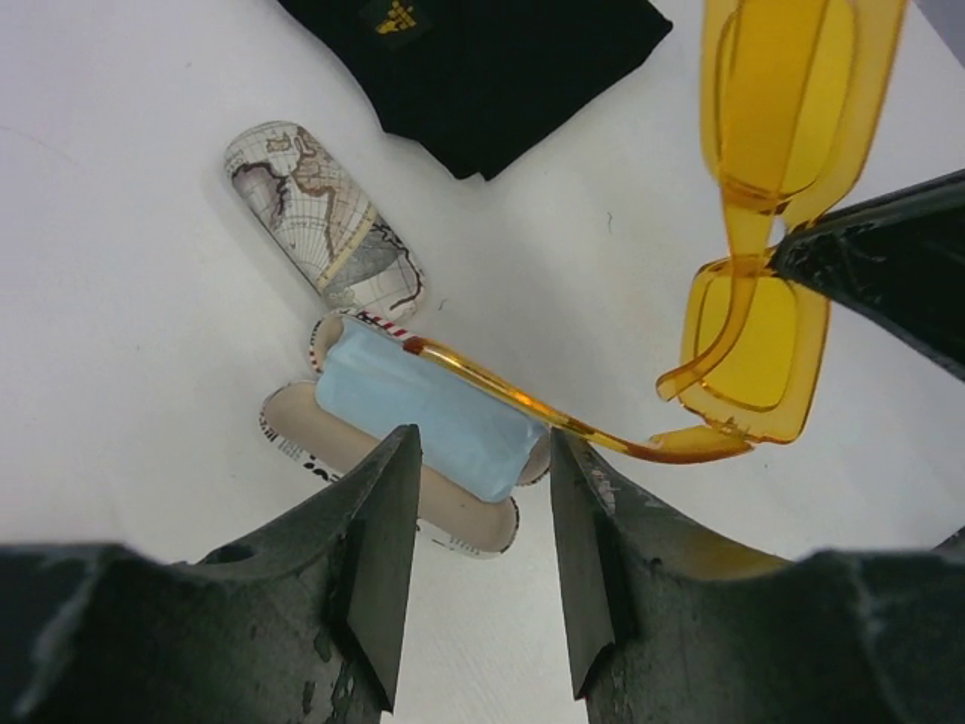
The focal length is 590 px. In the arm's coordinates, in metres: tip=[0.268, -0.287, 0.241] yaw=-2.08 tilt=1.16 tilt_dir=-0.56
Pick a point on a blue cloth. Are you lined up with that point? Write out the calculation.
Blue cloth: pixel (439, 415)
Where the gripper would land, going straight down: (444, 488)
Offset right in the image ≈ -0.004 m
Offset up in the image ≈ 0.041 m
Image right, in the arm's axes = (cos(yaw), sin(yaw)) = (cos(-2.08), sin(-2.08)) = (-0.487, -0.873)
Image up, in the arm's axes = (-sin(yaw), cos(yaw)) = (0.873, -0.487)
Move = offset right × image right + offset up × image up = -0.004 × (-0.487, -0.873) + 0.041 × (0.873, -0.487) = (0.038, -0.016) m
Target = tip + move = (0.268, -0.287) + (0.038, -0.016) = (0.306, -0.303) m
Distance to move = √(0.038² + (-0.016)²) = 0.041 m
Lined up (within 0.02 m)? 0.041 ≥ 0.02, so no
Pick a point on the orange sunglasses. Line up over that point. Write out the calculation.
Orange sunglasses: pixel (769, 198)
Where the gripper would land, going straight down: (444, 488)
Offset right in the image ≈ 0.077 m
Offset up in the image ≈ 0.063 m
Image right, in the arm's axes = (cos(yaw), sin(yaw)) = (cos(-2.08), sin(-2.08)) = (-0.487, -0.873)
Image up, in the arm's axes = (-sin(yaw), cos(yaw)) = (0.873, -0.487)
Move = offset right × image right + offset up × image up = 0.077 × (-0.487, -0.873) + 0.063 × (0.873, -0.487) = (0.018, -0.098) m
Target = tip + move = (0.268, -0.287) + (0.018, -0.098) = (0.286, -0.385) m
Distance to move = √(0.018² + (-0.098)²) = 0.100 m
Lined up before the move (within 0.02 m)? 0.100 ≥ 0.02, so no
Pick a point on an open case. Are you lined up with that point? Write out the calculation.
Open case: pixel (294, 430)
Where the gripper would land, going straight down: (444, 488)
Offset right in the image ≈ -0.083 m
Offset up in the image ≈ 0.029 m
Image right, in the arm's axes = (cos(yaw), sin(yaw)) = (cos(-2.08), sin(-2.08)) = (-0.487, -0.873)
Image up, in the arm's axes = (-sin(yaw), cos(yaw)) = (0.873, -0.487)
Move = offset right × image right + offset up × image up = -0.083 × (-0.487, -0.873) + 0.029 × (0.873, -0.487) = (0.066, 0.058) m
Target = tip + move = (0.268, -0.287) + (0.066, 0.058) = (0.334, -0.229) m
Distance to move = √(0.066² + 0.058²) = 0.088 m
Lined up (within 0.02 m)? 0.088 ≥ 0.02, so no
